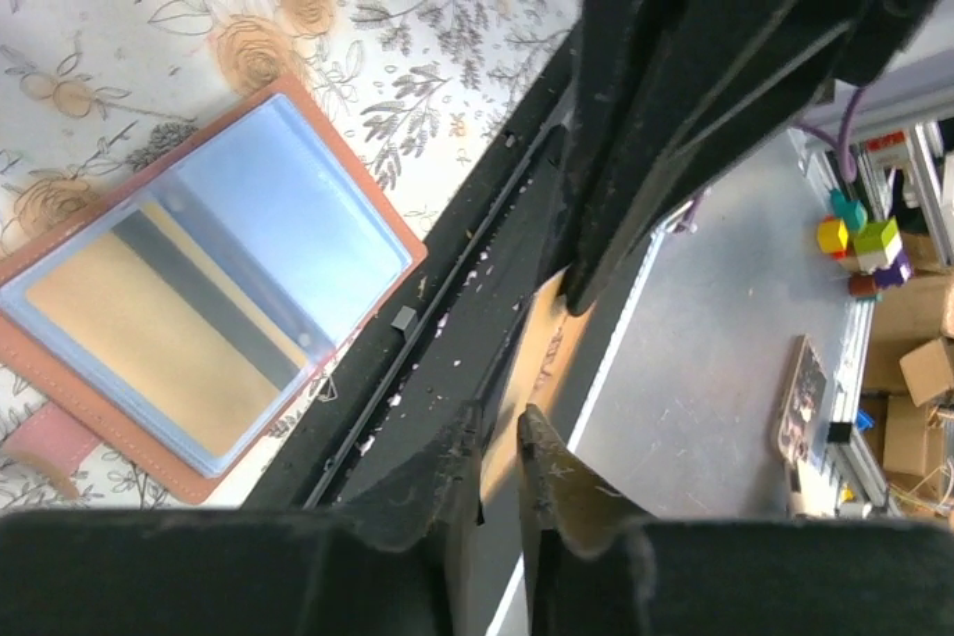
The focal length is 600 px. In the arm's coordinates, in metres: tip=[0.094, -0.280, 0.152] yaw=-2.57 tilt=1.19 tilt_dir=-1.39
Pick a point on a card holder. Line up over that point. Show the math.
Card holder: pixel (177, 306)
Going straight down, the gripper lands at: (276, 421)
Offset right in the image ~ -0.042 m
Offset up in the image ~ 0.042 m
Image right, in the arm's axes = (cos(yaw), sin(yaw)) = (cos(-2.57), sin(-2.57)) = (-0.841, -0.541)
Image up, in the arm's axes = (-sin(yaw), cos(yaw)) = (0.541, -0.841)
Move = offset right * image right + offset up * image up = -0.042 * (-0.841, -0.541) + 0.042 * (0.541, -0.841) = (0.058, -0.013) m
Target = tip + move = (0.094, -0.280) + (0.058, -0.013) = (0.152, -0.293) m
Length of the move = sqrt(0.058**2 + (-0.013)**2) = 0.059 m
Lined up before moving (within 0.02 m)? 0.059 >= 0.02, so no
